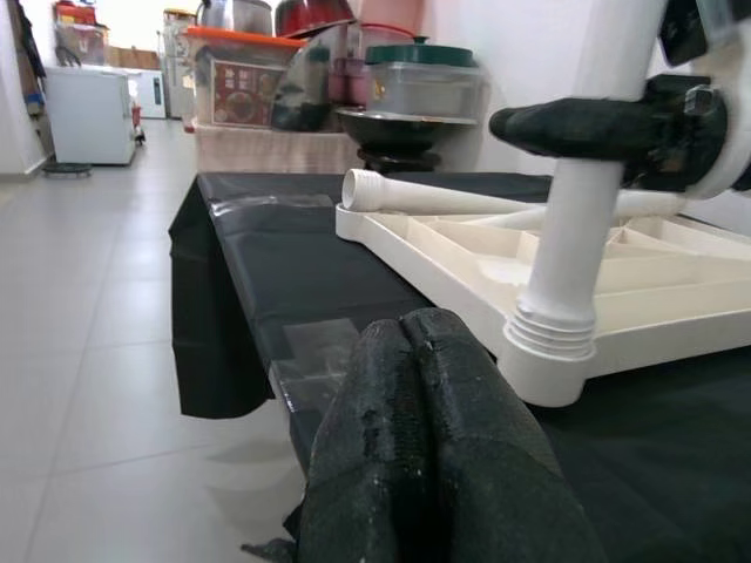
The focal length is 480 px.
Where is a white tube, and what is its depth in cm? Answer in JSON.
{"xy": [369, 192], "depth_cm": 54.9}
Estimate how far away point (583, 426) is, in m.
0.298
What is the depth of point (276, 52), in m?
1.443
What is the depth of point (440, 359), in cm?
7.7
